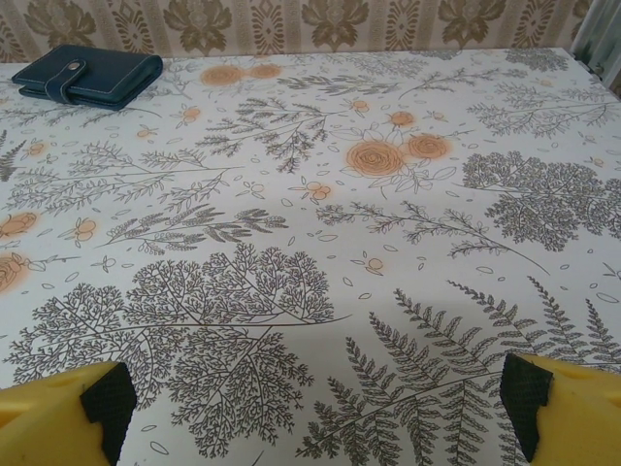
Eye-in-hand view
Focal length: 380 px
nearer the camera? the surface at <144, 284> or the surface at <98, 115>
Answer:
The surface at <144, 284>.
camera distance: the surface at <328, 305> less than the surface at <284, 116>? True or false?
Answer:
True.
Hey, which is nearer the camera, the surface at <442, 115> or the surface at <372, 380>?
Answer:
The surface at <372, 380>.
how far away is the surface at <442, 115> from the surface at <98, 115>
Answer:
28.4 centimeters.
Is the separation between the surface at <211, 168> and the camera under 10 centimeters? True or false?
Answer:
False.
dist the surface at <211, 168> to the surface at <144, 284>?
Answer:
9.8 centimeters.
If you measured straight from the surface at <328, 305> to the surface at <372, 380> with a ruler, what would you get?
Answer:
4.2 centimeters.
